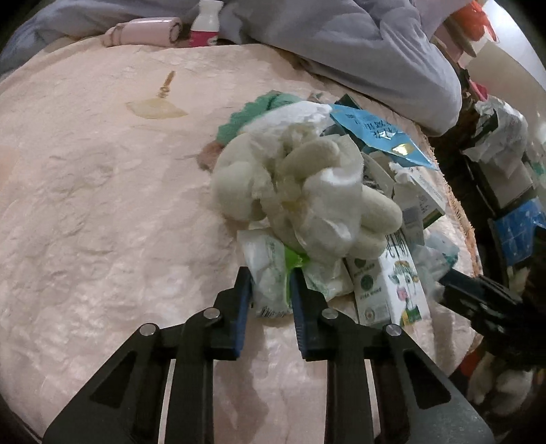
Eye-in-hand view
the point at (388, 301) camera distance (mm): 109
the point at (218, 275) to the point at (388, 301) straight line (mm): 107
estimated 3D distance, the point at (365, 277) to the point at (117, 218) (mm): 172
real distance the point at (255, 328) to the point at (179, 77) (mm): 290
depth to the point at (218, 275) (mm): 124
